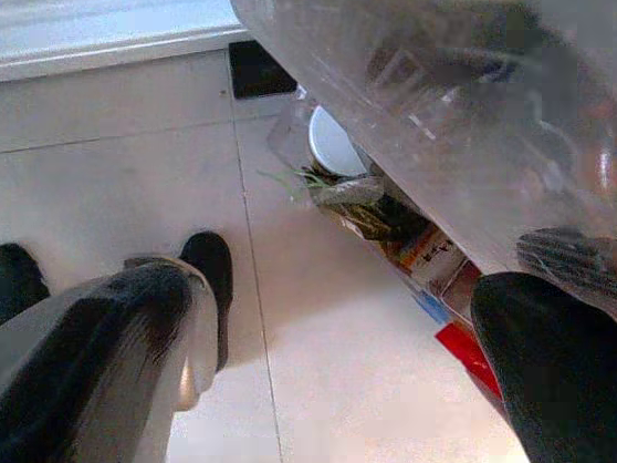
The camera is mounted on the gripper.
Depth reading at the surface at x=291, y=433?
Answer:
About 25.7 inches.
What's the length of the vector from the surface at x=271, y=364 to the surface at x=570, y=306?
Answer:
About 23.7 inches.
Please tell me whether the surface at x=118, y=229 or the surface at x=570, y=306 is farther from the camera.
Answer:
The surface at x=118, y=229.
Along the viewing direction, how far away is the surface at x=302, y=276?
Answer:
About 24.9 inches.
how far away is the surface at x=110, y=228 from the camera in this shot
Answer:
About 24.4 inches.
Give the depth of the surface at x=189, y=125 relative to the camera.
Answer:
About 23.8 inches.
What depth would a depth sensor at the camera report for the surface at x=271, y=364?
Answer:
About 25.3 inches.
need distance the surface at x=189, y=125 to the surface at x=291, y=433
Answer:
About 18.2 inches.
